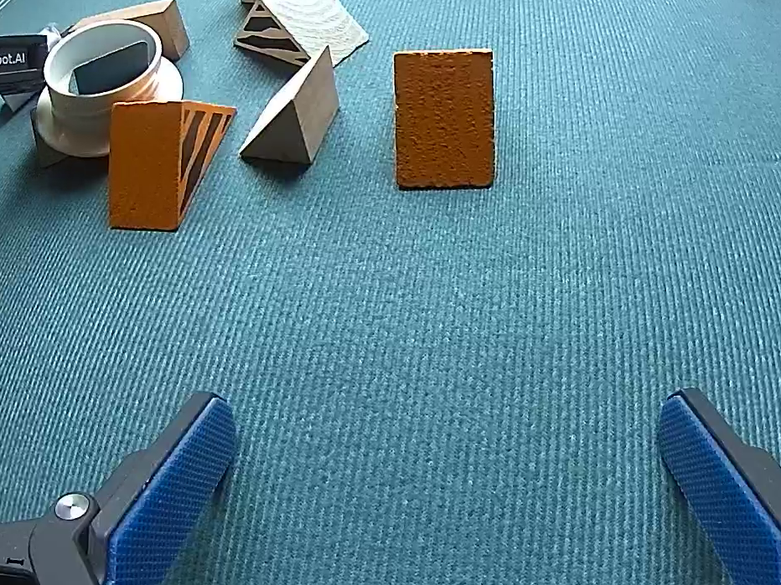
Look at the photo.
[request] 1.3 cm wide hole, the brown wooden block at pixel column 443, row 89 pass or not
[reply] No.
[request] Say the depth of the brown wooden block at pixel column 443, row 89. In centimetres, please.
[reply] 14.7 cm.
